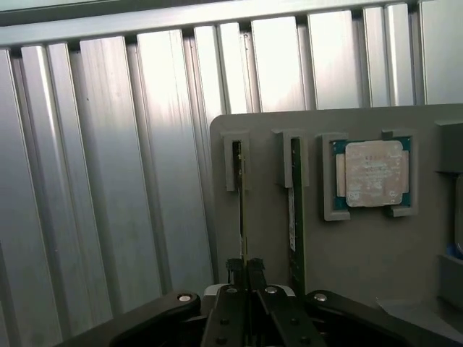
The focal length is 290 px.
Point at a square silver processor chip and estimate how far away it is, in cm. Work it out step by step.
Position in the image: (375, 168)
Opposite edges: (374, 141), (376, 205)
Size in the image = sqrt((376 - 374)^2 + (205 - 141)^2) = 64 px
Real size: about 4.2 cm
Depth = focal length * real size / size in the image = 290 * 4.2 / 64 = 19.0 cm
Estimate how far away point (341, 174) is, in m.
0.184
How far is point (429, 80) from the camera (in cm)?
20.3
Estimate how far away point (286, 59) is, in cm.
20.0
